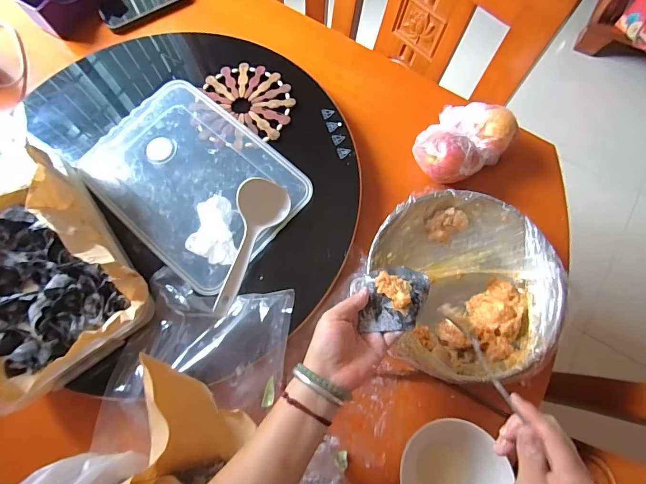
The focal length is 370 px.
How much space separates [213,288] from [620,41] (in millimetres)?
1940

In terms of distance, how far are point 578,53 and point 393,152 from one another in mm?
1602

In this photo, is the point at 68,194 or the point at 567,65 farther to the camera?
the point at 567,65

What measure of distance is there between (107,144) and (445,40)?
60.8 cm

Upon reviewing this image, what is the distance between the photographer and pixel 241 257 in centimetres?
51.1

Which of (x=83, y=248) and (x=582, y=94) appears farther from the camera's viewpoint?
(x=582, y=94)

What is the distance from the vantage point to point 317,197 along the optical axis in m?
0.574

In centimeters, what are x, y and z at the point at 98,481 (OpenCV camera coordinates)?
(-27.9, 29.7, 46.6)

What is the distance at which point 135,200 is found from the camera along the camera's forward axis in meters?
0.580

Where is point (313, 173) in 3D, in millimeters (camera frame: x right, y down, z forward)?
(-15, -107, 587)

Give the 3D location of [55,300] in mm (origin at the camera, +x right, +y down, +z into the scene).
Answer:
(-373, 82, 524)

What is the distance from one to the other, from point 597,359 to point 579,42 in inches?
52.86

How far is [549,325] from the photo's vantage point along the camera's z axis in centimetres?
49.1

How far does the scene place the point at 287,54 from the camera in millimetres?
705

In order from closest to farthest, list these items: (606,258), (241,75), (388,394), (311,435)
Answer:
(311,435)
(388,394)
(241,75)
(606,258)

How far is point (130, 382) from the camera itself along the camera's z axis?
19.62 inches

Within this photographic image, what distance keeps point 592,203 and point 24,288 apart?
1.787 m

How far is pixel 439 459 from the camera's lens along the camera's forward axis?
0.482 metres

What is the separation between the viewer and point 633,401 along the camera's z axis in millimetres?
575

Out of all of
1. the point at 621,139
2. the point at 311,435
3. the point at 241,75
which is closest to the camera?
the point at 311,435

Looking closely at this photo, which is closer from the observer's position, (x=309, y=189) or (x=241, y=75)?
(x=309, y=189)

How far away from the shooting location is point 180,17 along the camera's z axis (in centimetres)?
78.0

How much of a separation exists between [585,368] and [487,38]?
3.742ft
